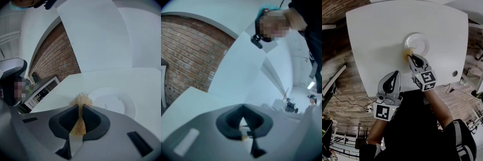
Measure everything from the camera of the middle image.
measured depth of point x=209, y=65 (cm): 47.3
Distance (point x=211, y=52, point x=286, y=86) (cm): 242.7
point x=286, y=86 distance from viewpoint (cm): 147.5
